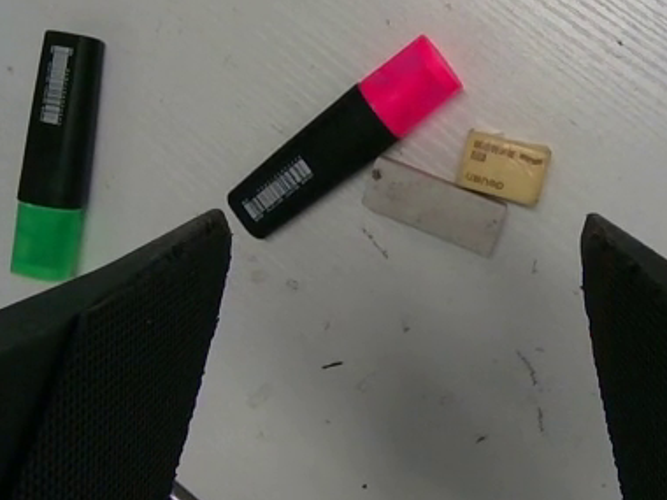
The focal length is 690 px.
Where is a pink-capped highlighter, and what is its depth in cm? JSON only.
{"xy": [415, 83], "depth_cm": 26.0}
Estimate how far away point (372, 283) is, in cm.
28.4
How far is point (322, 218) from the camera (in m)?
0.285
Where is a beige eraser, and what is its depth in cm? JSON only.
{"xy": [499, 167], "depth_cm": 26.2}
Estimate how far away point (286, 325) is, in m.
0.291
